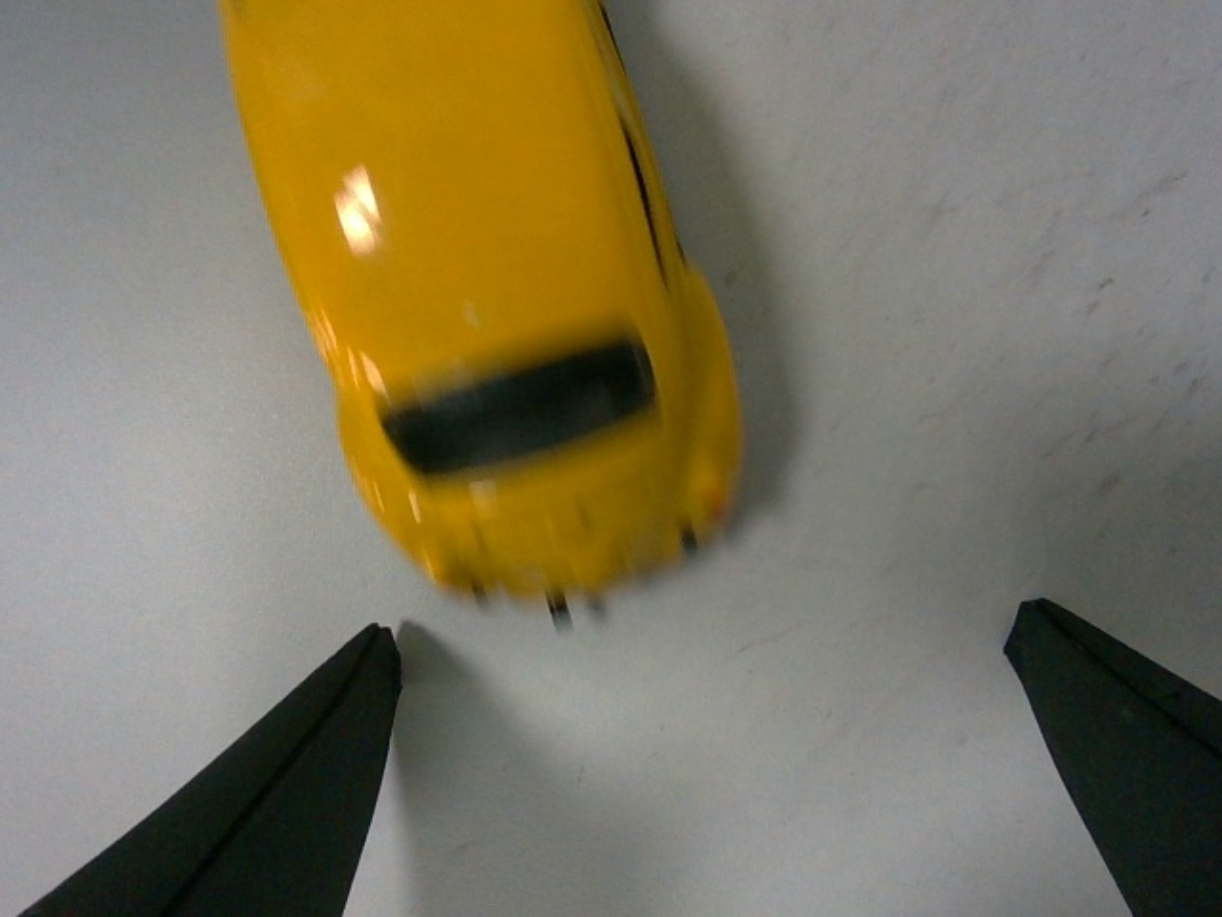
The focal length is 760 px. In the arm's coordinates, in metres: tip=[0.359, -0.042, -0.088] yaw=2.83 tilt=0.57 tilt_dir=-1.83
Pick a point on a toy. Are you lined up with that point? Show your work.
Toy: pixel (516, 323)
Where the gripper would land: (670, 634)
Gap right in the image ~ -0.017 m
Gap up in the image ~ 0.034 m
Image right, in the arm's axes = (cos(yaw), sin(yaw)) = (cos(2.83), sin(2.83)) = (-0.952, 0.307)
Image up, in the arm's axes = (-sin(yaw), cos(yaw)) = (-0.307, -0.952)
Move = gap right * image right + gap up * image up = -0.017 * (-0.952, 0.307) + 0.034 * (-0.307, -0.952) = (0.006, -0.038) m
Target = tip + move = (0.359, -0.042) + (0.006, -0.038) = (0.365, -0.080) m
Length of the move = sqrt(0.006**2 + (-0.038)**2) = 0.038 m
Lined up (within 0.02 m)? 0.038 >= 0.02, so no
